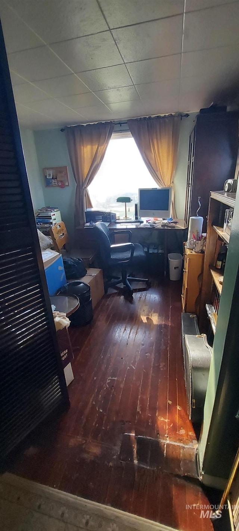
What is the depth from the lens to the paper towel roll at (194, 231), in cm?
224.0
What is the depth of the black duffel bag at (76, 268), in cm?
265.8
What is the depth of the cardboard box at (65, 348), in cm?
158.2
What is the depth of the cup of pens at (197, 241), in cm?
213.1
